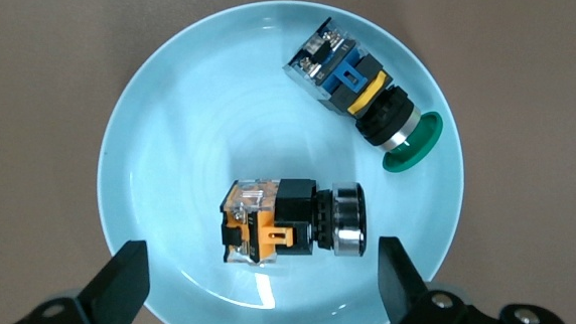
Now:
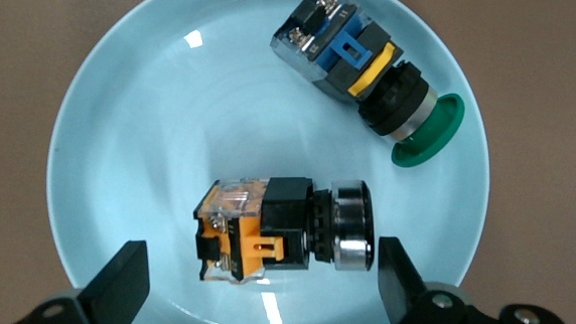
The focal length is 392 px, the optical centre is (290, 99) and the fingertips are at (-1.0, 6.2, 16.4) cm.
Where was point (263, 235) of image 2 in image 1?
[276, 226]
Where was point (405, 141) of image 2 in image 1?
[394, 150]
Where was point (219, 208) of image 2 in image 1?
[240, 204]
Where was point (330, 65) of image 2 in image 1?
[333, 89]
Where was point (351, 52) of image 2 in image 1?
[351, 79]
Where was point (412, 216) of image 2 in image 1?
[399, 212]
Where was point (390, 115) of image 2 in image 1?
[381, 129]
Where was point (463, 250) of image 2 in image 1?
[442, 238]
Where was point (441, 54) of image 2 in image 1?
[425, 78]
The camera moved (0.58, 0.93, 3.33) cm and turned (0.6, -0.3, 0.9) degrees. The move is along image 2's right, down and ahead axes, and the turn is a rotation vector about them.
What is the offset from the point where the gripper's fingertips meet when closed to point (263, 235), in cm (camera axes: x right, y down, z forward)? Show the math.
Same point in image 1: (276, 226)
Lens distortion: small
Corrected for the turn = (276, 226) rotated by (-0.6, 0.3, -0.9) degrees = (280, 231)
Shift in x = 280 - 263 = 17 px
Pixels from centre = 280 - 290 = -10 px
Depth = (focal length * move right - pixels from centre * move ahead) / shift = (392 * 0.58 - (-10) * 3.33) / 17 = (227.36 - (-33.3)) / 17 = 260.66 / 17 = 15.3 cm
Right of the camera = (x - centre x) * depth / focal length = (263 - 290) * 15.3 / 392 = -1.1 cm
Down from the camera = (y - centre y) * depth / focal length = (235 - 99) * 15.3 / 392 = 5.3 cm
From the fingertips = (right, down, depth) - fingertips = (-1.1, 5.3, 15.3) - (-1.0, 6.2, 16.4) = (-0.1, -0.9, -1.1) cm
If I closed now, would that point be between the fingertips? maybe
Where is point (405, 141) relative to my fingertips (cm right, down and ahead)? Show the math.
Same point in image 1: (394, 150)
Lens distortion: small
Corrected for the turn = (394, 150) rotated by (-0.6, 0.3, -0.9) degrees = (397, 153)
Shift in y = 153 - 141 = 12 px
Pixels from centre = 153 - 99 = 54 px
Depth = (focal length * move down - pixels from centre * move ahead) / shift = (392 * 0.93 - 54 * 3.33) / 12 = (364.56 - 179.82) / 12 = 184.74 / 12 = 15.4 cm
Right of the camera = (x - centre x) * depth / focal length = (405 - 290) * 15.4 / 392 = 4.5 cm
Down from the camera = (y - centre y) * depth / focal length = (141 - 99) * 15.4 / 392 = 1.7 cm
From the fingertips = (right, down, depth) - fingertips = (4.5, 1.7, 15.4) - (-1.0, 6.2, 16.4) = (5.5, -4.5, -1.0) cm
If I closed now, would that point be between the fingertips? no
